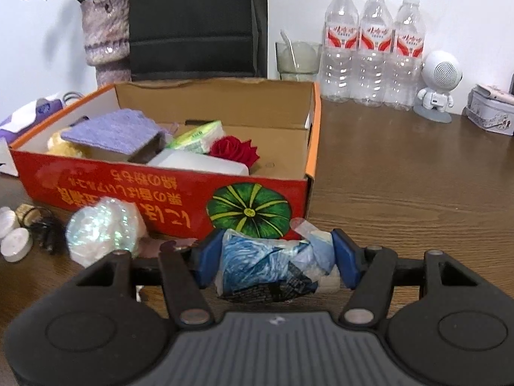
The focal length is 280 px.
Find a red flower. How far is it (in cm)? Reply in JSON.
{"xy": [228, 147], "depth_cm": 27.9}
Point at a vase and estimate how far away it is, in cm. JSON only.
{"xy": [104, 17], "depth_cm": 41.9}
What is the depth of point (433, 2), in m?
0.418
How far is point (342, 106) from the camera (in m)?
0.502
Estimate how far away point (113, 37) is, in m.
0.451
